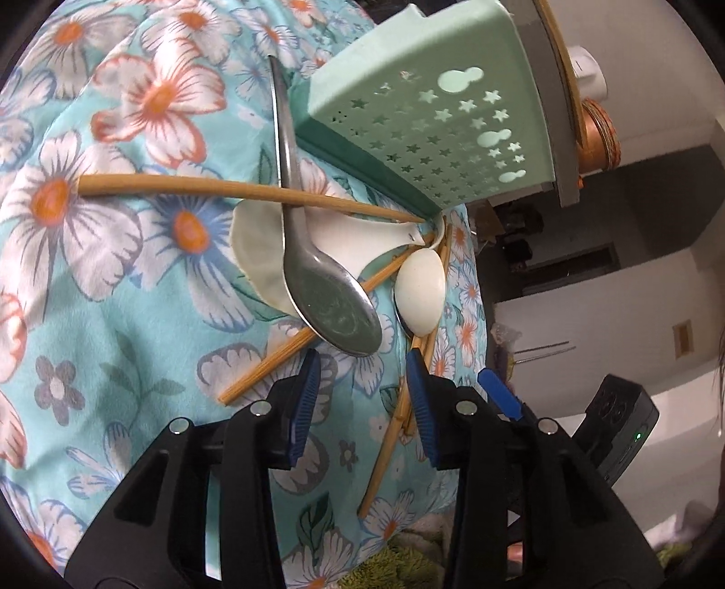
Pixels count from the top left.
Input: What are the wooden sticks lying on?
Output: They are lying on the flowered tablecloth.
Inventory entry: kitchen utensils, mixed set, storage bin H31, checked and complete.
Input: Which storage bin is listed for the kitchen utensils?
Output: The kitchen utensils are listed under storage bin H31.
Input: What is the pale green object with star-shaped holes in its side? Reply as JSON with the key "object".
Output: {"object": "plastic basket"}
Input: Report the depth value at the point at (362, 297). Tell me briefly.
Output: 141 millimetres or so.
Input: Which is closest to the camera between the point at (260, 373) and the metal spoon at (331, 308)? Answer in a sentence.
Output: That would be the point at (260, 373).
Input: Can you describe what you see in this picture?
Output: Your black gripper is over a table with a blue flowered cloth, on which spoons and wooden chopsticks lie scattered beside a pale green plastic basket with cut-out holes.
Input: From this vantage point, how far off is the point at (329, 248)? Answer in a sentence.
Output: Its depth is about 148 millimetres.
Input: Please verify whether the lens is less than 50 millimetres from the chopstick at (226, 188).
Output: no
